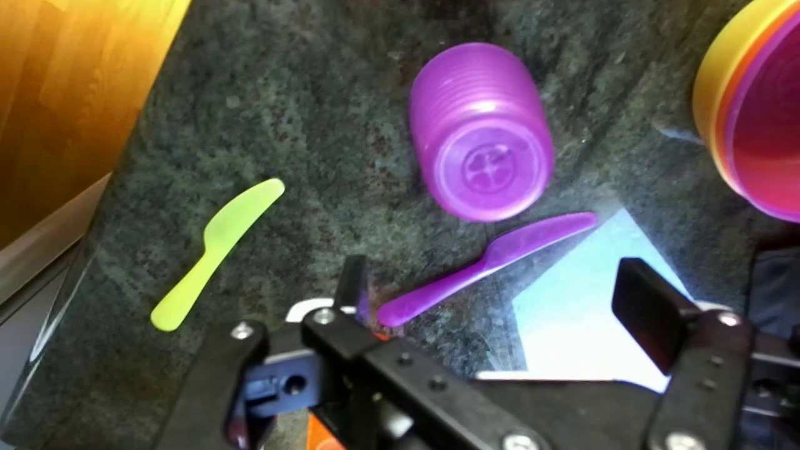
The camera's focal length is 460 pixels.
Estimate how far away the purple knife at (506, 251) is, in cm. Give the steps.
True size: about 16.7 cm
Endpoints: (378, 317), (585, 211)
Size in pixels = sqrt((585 - 378)^2 + (317 - 211)^2) = 233 px
Depth = focal length * true size / size in pixels = 460 * 16.7 / 233 = 33.0 cm
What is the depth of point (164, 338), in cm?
38.1
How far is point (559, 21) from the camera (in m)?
0.242
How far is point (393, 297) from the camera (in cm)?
34.8
